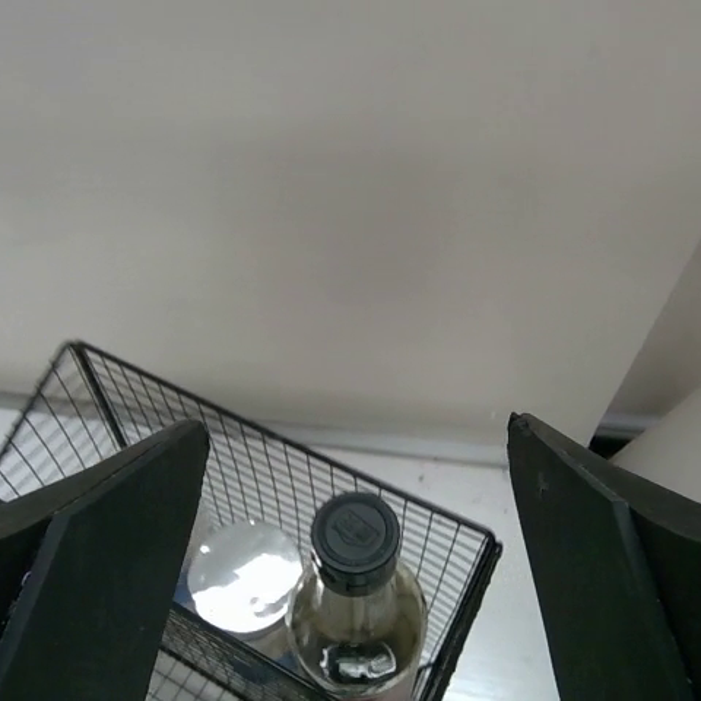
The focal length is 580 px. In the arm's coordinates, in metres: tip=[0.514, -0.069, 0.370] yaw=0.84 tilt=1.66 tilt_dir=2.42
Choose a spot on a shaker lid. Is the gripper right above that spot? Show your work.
Shaker lid: at (243, 577)
Where the gripper would land: (350, 553)
Offset right in the picture ≈ -0.052 m
Offset up in the picture ≈ 0.033 m (measured in the arm's xy plane; from this camera angle, the point appears below the landing spot)
Picture right, in the arm's axes = (cos(yaw), sin(yaw)) = (cos(0.84), sin(0.84)) = (0.667, 0.745)
Picture up, in the arm's axes = (-sin(yaw), cos(yaw)) = (-0.745, 0.667)
Move = offset right · picture right + offset up · picture up = -0.052 · (0.667, 0.745) + 0.033 · (-0.745, 0.667) = (-0.059, -0.017) m
Target = tip + move = (0.514, -0.069) + (-0.059, -0.017) = (0.455, -0.086) m
Length of the move = √((-0.059)² + (-0.017)²) = 0.061 m
Lined up (within 0.02 m)? 0.061 ≥ 0.02, so no
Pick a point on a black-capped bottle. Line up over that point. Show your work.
Black-capped bottle: at (357, 584)
Where the gripper would land: (350, 553)
Offset right in the picture ≈ 0.003 m
Offset up in the picture ≈ -0.007 m
Picture right, in the arm's axes = (cos(yaw), sin(yaw)) = (cos(0.84), sin(0.84)) = (0.667, 0.745)
Picture up, in the arm's axes = (-sin(yaw), cos(yaw)) = (-0.745, 0.667)
Move = offset right · picture right + offset up · picture up = 0.003 · (0.667, 0.745) + (-0.007) · (-0.745, 0.667) = (0.007, -0.002) m
Target = tip + move = (0.514, -0.069) + (0.007, -0.002) = (0.521, -0.071) m
Length of the move = √(0.007² + (-0.002)²) = 0.007 m
Lined up before moving (within 0.02 m)? 0.007 < 0.02, so yes
